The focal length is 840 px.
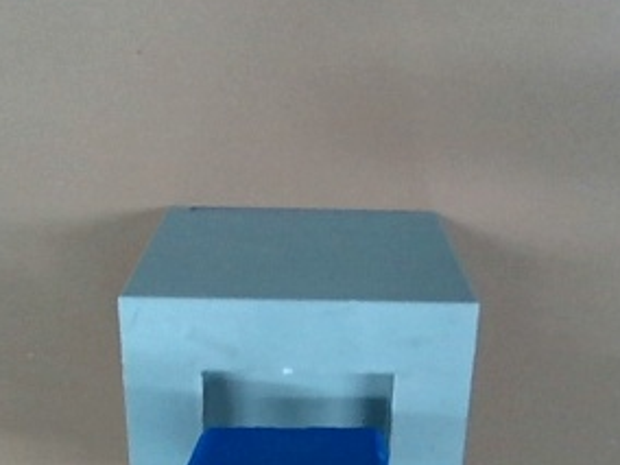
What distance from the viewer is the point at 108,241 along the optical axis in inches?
11.29

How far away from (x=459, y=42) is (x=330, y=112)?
0.05 meters

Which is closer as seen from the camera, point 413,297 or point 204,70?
point 413,297

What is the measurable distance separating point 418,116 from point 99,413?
0.512ft

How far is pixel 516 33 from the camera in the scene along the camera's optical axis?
10.53 inches

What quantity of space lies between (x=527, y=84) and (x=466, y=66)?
0.82 inches

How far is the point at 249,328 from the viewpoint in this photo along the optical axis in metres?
0.21

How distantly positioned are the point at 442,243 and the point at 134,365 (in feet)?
0.33

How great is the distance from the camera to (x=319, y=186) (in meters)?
0.28

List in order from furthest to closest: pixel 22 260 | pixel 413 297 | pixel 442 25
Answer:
pixel 22 260 → pixel 442 25 → pixel 413 297

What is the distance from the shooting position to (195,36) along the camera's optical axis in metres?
0.27

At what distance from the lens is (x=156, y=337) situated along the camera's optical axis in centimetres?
21.2

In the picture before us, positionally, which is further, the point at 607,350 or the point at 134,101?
the point at 607,350

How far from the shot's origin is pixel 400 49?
10.58 inches

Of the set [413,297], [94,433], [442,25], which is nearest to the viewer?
[413,297]

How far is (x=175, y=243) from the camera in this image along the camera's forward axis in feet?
0.82

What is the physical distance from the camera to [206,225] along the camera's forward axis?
0.27m

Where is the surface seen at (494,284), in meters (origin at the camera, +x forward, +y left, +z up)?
(0.293, -0.065, -0.019)

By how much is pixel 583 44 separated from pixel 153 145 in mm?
141

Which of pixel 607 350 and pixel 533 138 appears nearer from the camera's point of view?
pixel 533 138

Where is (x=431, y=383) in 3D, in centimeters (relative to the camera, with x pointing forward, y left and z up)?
(21.7, -3.2, -4.0)

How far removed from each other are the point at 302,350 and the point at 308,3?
11.2cm

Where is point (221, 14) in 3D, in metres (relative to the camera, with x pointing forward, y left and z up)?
(0.265, 0.027, 0.067)
